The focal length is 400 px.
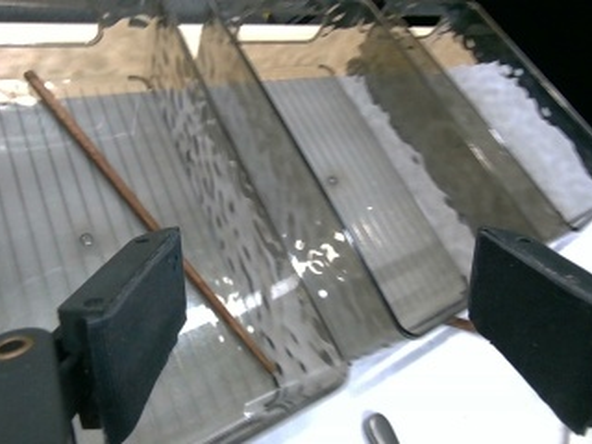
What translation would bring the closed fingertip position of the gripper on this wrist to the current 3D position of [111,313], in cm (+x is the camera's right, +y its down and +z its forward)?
(-3.9, 0.7, -4.8)

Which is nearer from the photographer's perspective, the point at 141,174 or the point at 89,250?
the point at 89,250

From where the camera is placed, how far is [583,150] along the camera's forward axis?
40.6 centimetres

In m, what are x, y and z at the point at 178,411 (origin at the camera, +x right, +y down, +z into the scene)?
(-0.061, 0.099, 0.208)

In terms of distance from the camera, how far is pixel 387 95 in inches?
14.19

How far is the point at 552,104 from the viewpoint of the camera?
0.420 m

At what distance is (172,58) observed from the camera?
25.6 cm

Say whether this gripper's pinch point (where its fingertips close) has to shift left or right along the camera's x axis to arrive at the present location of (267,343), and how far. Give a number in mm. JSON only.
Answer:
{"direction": "left", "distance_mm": 26}

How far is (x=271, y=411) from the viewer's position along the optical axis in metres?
0.203

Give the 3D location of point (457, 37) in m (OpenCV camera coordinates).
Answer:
(0.192, -0.218, 0.474)

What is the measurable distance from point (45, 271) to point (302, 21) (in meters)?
0.271

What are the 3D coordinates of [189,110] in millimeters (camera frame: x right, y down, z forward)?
(-67, -70, 252)

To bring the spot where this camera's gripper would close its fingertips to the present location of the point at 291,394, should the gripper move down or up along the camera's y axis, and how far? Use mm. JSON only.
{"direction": "down", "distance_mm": 84}

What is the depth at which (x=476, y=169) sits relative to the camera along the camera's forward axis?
0.304 m

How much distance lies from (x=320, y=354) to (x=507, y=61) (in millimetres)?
413

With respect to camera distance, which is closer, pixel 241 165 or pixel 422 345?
pixel 241 165

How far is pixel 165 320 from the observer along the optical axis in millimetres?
89

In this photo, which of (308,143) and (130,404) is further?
(308,143)

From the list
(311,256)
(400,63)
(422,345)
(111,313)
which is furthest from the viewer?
(400,63)

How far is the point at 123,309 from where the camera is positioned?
69 mm

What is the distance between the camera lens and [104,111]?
0.915 ft

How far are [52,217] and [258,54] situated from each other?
213mm

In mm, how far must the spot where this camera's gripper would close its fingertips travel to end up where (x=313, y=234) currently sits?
125

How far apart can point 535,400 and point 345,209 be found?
0.207 metres

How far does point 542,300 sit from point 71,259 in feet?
0.743

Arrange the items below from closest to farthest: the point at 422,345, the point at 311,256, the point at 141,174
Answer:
the point at 311,256 < the point at 141,174 < the point at 422,345

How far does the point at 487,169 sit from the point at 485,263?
23.2 centimetres
